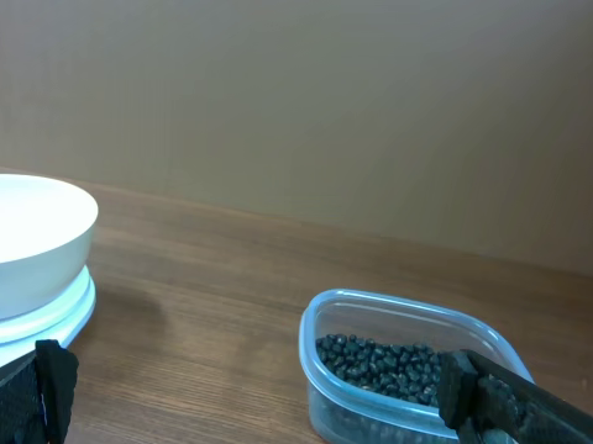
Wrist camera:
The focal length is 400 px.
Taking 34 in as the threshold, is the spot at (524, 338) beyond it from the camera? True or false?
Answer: false
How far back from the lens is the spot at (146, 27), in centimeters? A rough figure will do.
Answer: 53 cm
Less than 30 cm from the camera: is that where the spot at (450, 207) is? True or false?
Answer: false
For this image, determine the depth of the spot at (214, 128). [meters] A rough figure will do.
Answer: 0.59 m
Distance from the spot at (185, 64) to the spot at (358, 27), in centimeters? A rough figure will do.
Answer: 24 cm
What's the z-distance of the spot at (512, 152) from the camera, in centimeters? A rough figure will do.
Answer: 58 cm
